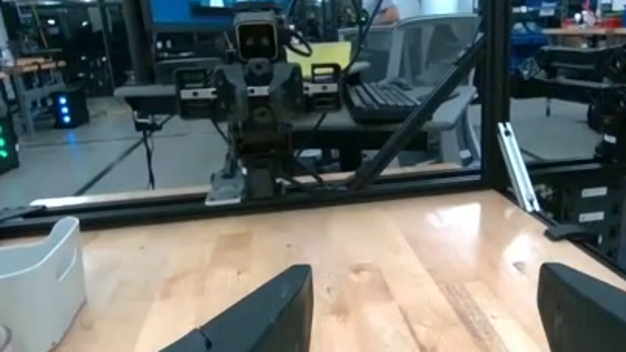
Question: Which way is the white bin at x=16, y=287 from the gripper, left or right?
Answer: Confirmed: left.

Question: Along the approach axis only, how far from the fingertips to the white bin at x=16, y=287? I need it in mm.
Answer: It's 244 mm.

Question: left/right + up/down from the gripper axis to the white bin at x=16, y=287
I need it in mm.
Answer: Go 294 mm to the left and 148 mm down.

